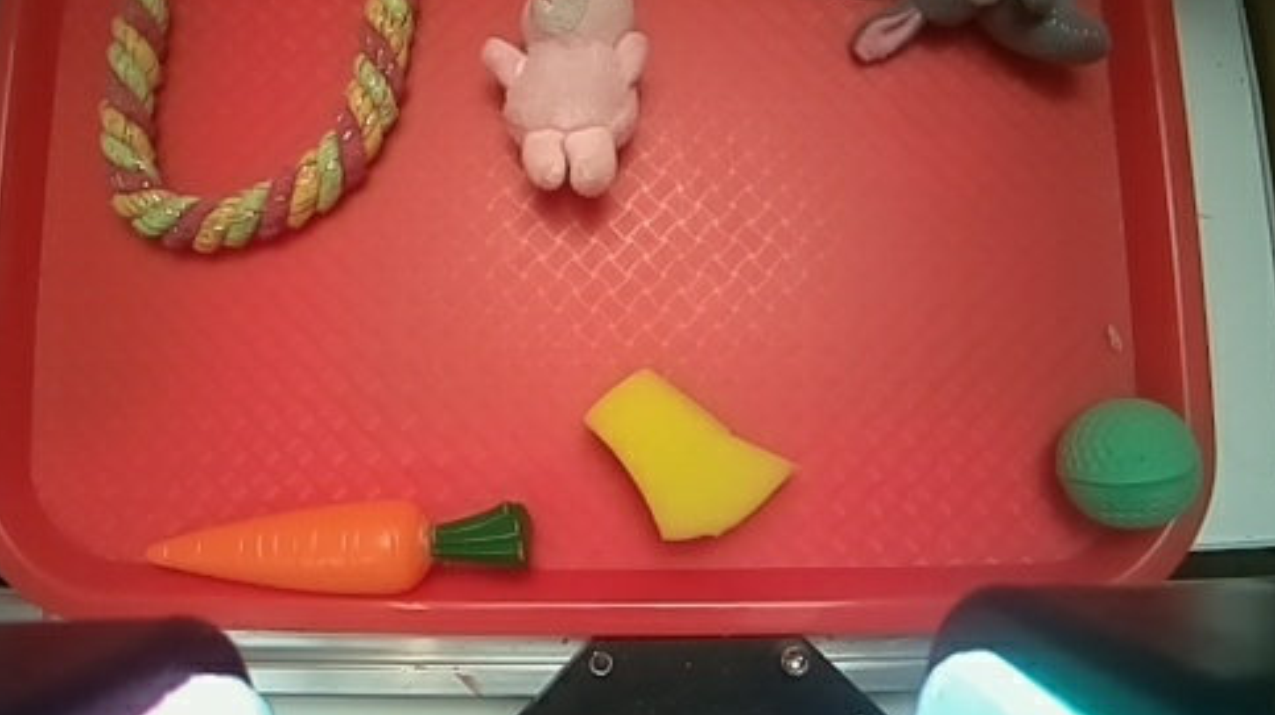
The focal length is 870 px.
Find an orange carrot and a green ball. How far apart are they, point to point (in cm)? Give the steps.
Orange carrot: pixel (333, 547), depth ≈ 25.9 cm
Green ball: pixel (1128, 460), depth ≈ 24.9 cm
Offset across the image ≈ 23.6 cm
Depth offset = 25.9 - 24.9 = 1.0 cm
Total distance = √(offset across the image² + depth offset²) = √(23.6² + 1.0²) = 23.6 cm
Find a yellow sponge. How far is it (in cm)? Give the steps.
Location: (682, 455)
Edge pixels: (589, 410), (750, 516)
Size in the image = √((750 - 589)² + (516 - 410)²) = 193 px
True size ≈ 5.7 cm
Depth = focal length × true size / size in the image = 870 × 5.7 / 193 = 25.7 cm
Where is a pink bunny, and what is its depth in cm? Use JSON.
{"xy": [576, 85], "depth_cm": 26.3}
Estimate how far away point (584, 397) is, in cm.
27.8
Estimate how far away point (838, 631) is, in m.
0.255
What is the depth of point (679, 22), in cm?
29.2
